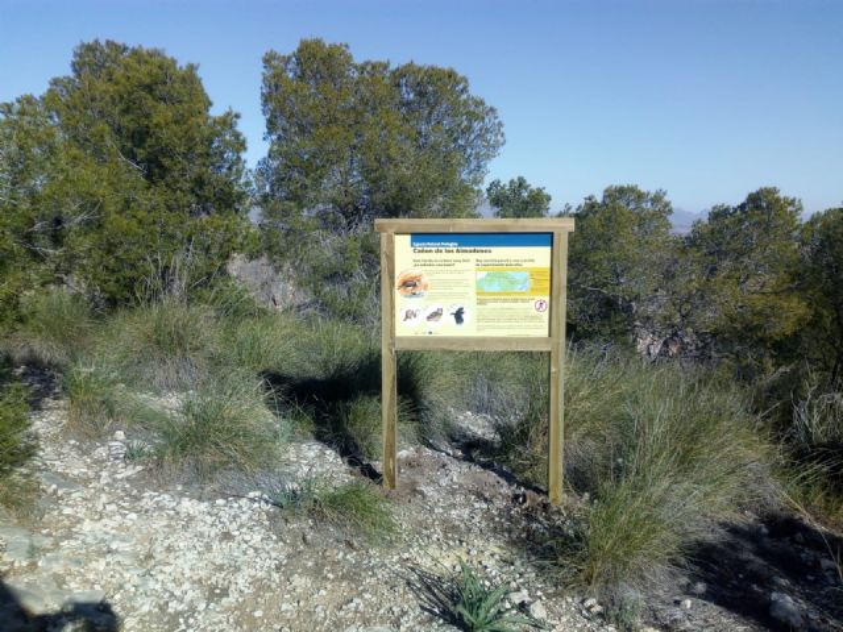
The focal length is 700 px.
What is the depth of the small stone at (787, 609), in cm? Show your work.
Opposite edges: (768, 600), (805, 622)
Actual span ≈ 22.2 cm
Apparent span = √((805 - 768)² + (622 - 600)²) = 43 px
Depth = focal length · actual span / apparent span = 700 · 22.2 / 43 = 361.4 cm
